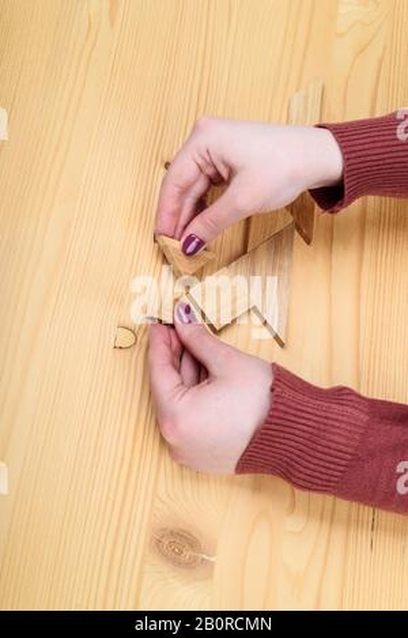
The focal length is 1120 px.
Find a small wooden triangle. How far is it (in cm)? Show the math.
Pixel: (181, 257)
Opposite edges: (158, 244), (203, 265)
Size in the image = √((203 - 158)² + (265 - 244)²) = 50 px
Actual size ≈ 4.0 cm
Distance = focal length × actual size / size in the image = 1120 × 4.0 / 50 = 89.6 cm
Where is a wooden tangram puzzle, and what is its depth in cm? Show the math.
Pixel: (259, 248)
Opposite edges: (218, 329), (321, 85)
Size in the image = √((321 - 218)² + (329 - 85)²) = 265 px
Actual size ≈ 21.9 cm
Distance = focal length × actual size / size in the image = 1120 × 21.9 / 265 = 92.6 cm
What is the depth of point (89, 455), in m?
0.876
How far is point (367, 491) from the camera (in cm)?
84.5
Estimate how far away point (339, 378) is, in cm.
90.3
